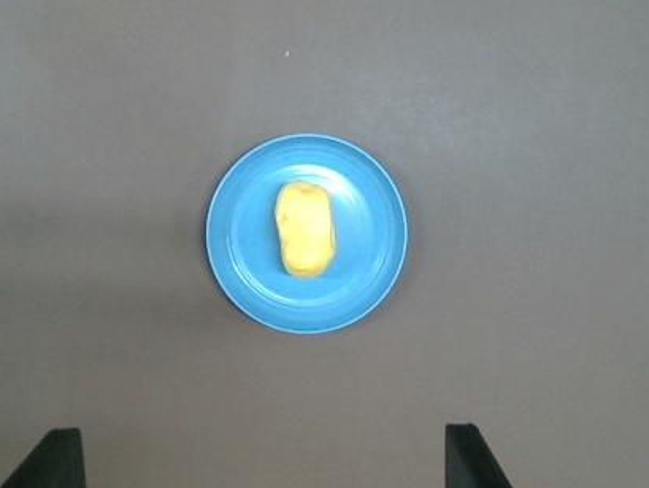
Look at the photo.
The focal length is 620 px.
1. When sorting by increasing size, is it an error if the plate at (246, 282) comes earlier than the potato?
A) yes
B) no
A) yes
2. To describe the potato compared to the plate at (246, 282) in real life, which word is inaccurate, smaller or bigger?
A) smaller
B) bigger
B) bigger
